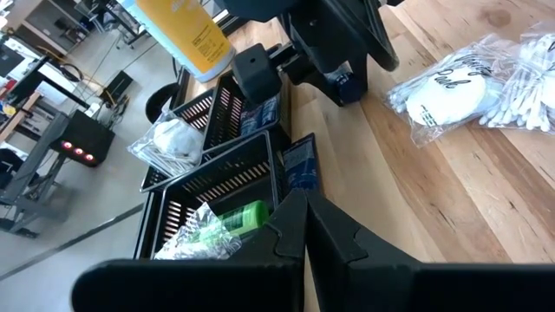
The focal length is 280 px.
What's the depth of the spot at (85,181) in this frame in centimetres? Around 320 centimeters.
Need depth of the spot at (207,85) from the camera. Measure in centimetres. Around 58 centimeters.
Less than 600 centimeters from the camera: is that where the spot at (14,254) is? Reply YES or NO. YES
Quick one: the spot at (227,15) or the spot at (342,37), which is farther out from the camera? The farther one is the spot at (227,15).
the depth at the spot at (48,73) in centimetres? Roughly 355 centimeters.
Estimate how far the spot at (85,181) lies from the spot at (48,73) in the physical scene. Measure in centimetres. Best guess: 157 centimeters.
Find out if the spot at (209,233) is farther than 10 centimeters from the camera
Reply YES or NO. YES
